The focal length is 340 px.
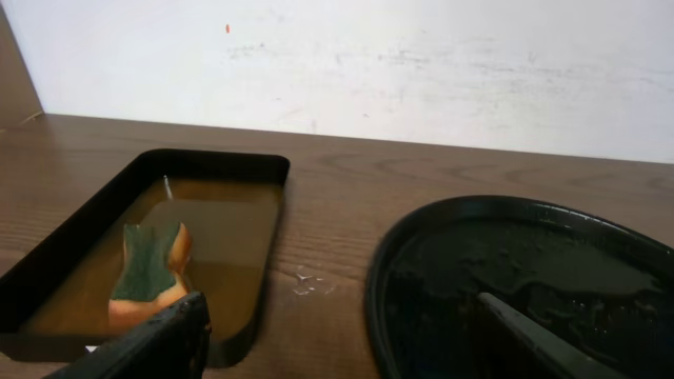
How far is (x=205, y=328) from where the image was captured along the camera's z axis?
9.3cm

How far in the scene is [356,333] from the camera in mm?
276

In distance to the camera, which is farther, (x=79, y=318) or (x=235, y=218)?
(x=235, y=218)

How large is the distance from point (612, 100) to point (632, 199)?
0.180m

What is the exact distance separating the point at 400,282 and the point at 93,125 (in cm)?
58.9

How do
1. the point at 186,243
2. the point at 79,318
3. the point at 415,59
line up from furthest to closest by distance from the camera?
the point at 415,59 > the point at 186,243 > the point at 79,318

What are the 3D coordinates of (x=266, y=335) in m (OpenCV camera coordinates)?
(-0.057, 0.114, 0.268)

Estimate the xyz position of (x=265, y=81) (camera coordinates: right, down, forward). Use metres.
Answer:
(-0.124, -0.182, 0.573)

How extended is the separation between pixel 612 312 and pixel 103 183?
57.9 cm

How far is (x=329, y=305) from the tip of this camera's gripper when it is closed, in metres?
0.213

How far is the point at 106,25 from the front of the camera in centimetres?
53.9

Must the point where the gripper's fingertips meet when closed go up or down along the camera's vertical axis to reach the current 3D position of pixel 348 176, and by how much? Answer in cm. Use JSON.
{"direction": "up", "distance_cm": 5.4}

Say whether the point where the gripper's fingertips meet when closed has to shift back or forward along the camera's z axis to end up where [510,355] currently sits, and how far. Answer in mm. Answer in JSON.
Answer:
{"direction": "back", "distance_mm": 21}

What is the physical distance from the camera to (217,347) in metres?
0.224

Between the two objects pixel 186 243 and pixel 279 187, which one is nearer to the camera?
pixel 186 243

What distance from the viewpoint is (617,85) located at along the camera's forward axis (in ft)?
1.817

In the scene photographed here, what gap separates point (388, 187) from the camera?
0.476 m

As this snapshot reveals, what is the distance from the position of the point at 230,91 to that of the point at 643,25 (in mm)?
653

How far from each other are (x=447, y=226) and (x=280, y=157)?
220 millimetres

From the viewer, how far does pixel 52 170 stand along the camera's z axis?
45.6 cm

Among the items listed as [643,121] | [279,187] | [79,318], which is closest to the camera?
[79,318]

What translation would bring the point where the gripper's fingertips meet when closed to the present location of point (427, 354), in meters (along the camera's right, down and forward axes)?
(0.067, 0.092, 0.165)

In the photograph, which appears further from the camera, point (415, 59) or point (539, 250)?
point (415, 59)

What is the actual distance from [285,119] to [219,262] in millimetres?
340

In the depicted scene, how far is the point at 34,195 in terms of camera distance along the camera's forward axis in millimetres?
404

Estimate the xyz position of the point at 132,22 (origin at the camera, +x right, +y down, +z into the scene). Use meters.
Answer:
(-0.328, -0.265, 0.535)

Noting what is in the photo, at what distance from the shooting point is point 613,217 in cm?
45.2
